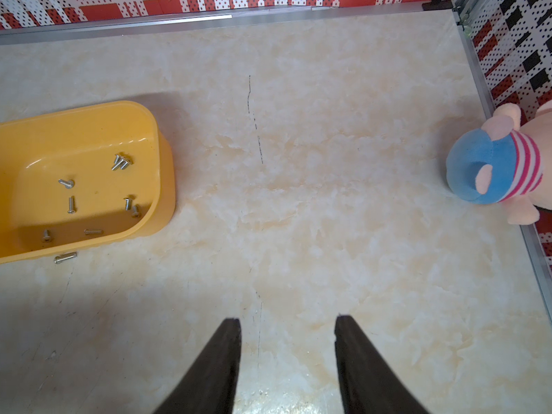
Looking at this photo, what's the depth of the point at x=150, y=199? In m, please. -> The point at x=150, y=199 sits about 0.335 metres away.
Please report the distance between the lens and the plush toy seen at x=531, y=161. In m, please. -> Roughly 0.248 metres.
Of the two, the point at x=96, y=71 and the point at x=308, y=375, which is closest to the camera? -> Looks like the point at x=308, y=375.
